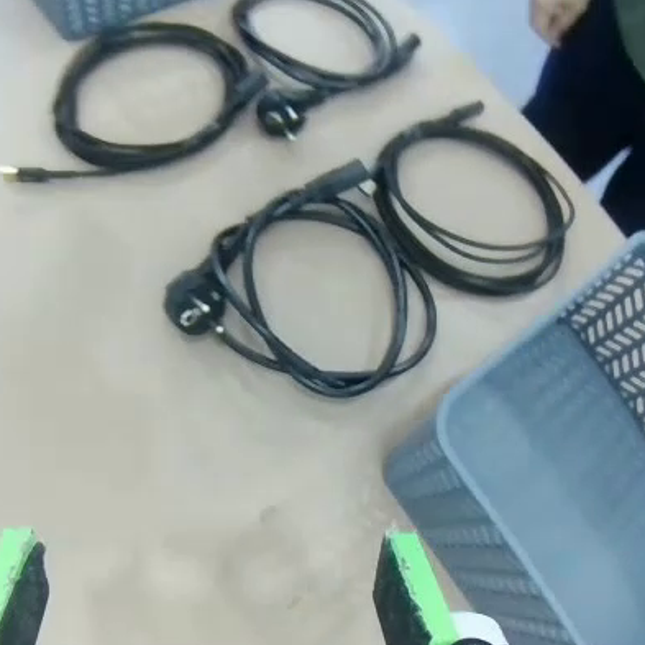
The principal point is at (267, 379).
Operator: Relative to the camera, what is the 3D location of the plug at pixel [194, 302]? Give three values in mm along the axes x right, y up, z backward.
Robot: [-45, 49, -371]
